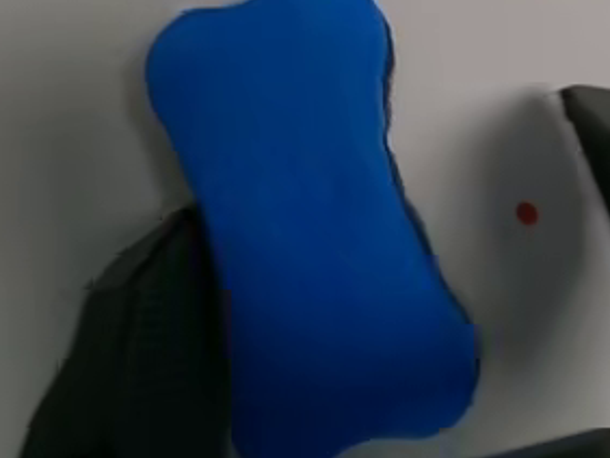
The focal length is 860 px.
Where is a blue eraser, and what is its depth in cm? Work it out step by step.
Location: (308, 214)
Endpoints: (245, 0), (369, 438)
Size in pixels = √((369 − 245)² + (438 − 0)²) = 455 px
True size ≈ 7.1 cm
Depth = focal length × true size / size in pixels = 860 × 7.1 / 455 = 13.4 cm
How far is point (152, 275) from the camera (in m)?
0.114
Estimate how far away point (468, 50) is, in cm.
14.3
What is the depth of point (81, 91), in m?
0.141
